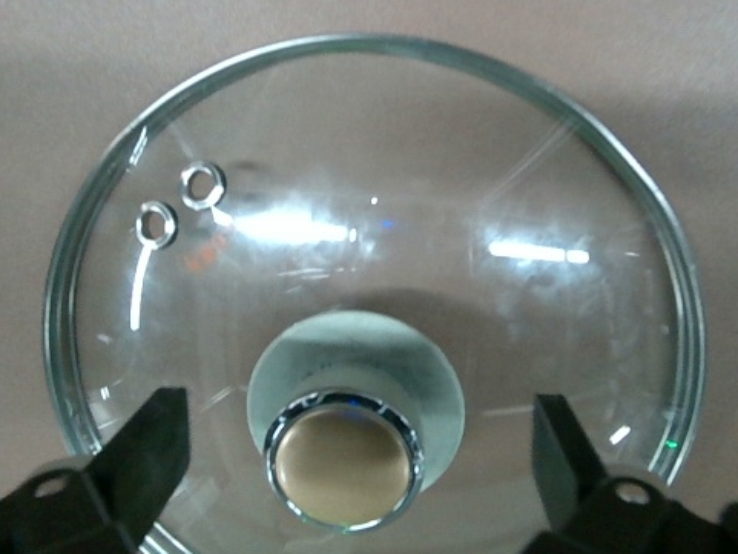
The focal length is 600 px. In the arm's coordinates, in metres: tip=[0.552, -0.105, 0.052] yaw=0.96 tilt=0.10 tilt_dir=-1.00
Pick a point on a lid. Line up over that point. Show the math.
Lid: pixel (349, 191)
Going straight down, the gripper lands at: (361, 426)
Error right in the image ≈ -0.008 m
Error up in the image ≈ 0.057 m
Image right, in the arm's axes = (cos(yaw), sin(yaw)) = (cos(0.96), sin(0.96)) = (0.574, 0.819)
Image up, in the arm's axes = (-sin(yaw), cos(yaw)) = (-0.819, 0.574)
Move = error right × image right + error up × image up = -0.008 × (0.574, 0.819) + 0.057 × (-0.819, 0.574) = (-0.051, 0.026) m
Target = tip + move = (0.552, -0.105) + (-0.051, 0.026) = (0.501, -0.079) m
Distance to move = √((-0.051)² + 0.026²) = 0.057 m
Lined up to begin with (within 0.02 m)? 0.057 ≥ 0.02, so no
